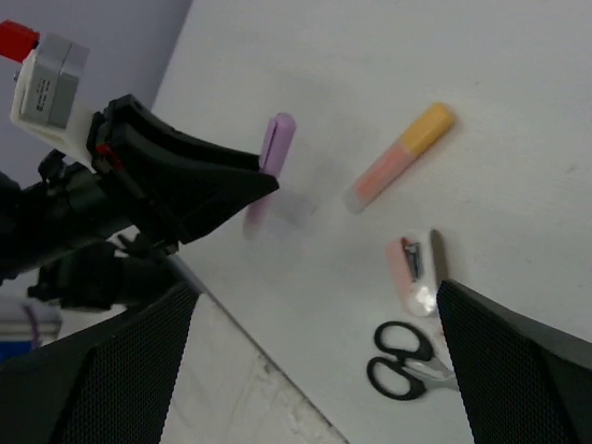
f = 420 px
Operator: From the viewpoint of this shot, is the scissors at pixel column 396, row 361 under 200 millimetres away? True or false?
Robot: False
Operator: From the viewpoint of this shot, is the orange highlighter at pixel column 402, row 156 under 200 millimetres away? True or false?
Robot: False
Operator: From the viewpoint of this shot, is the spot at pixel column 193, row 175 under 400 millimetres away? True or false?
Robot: True
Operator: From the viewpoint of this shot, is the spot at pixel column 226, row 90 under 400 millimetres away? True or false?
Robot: False
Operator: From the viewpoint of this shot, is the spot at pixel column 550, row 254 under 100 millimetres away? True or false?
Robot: False
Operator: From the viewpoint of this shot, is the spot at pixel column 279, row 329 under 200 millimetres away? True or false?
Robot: False
